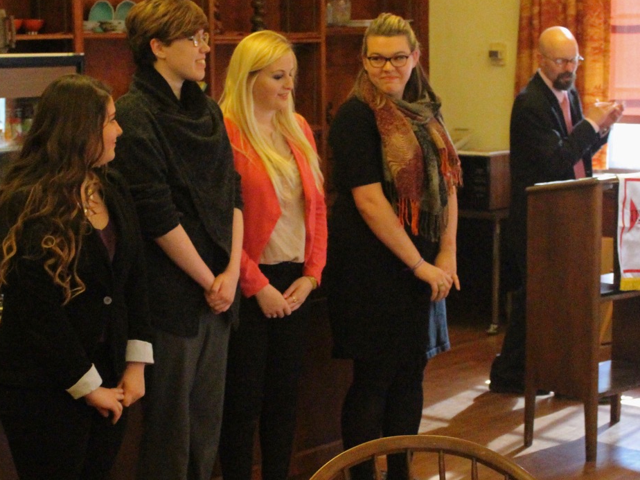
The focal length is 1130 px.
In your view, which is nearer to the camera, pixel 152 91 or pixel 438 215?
pixel 152 91

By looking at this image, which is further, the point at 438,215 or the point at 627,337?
the point at 627,337

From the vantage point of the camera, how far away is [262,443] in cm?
309

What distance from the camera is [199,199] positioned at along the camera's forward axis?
269 cm

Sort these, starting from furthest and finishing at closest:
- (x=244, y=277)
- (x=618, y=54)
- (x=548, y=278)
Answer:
(x=618, y=54)
(x=548, y=278)
(x=244, y=277)

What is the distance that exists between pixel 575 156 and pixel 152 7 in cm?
231

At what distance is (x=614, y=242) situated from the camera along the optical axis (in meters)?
3.96

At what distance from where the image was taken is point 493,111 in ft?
21.7

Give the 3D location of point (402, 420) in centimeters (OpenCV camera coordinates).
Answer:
(24, 52, 328)

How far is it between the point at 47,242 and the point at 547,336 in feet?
7.51

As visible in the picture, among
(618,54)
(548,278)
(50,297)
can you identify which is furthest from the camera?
(618,54)

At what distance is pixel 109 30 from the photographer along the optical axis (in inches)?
208

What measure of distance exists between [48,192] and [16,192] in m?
0.07

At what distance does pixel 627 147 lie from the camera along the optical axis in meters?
6.30

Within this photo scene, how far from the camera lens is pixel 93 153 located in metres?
2.34

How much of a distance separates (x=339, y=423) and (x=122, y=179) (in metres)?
1.48

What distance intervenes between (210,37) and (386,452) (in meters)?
4.18

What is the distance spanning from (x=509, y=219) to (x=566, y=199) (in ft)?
2.75

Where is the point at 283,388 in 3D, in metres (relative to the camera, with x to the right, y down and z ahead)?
(-0.10, 0.40, 3.04)

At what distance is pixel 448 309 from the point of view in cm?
656

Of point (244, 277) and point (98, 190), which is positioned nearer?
point (98, 190)

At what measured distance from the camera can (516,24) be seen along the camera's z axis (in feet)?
21.2

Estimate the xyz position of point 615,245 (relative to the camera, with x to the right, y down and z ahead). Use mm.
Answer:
(1022, 20, 3930)
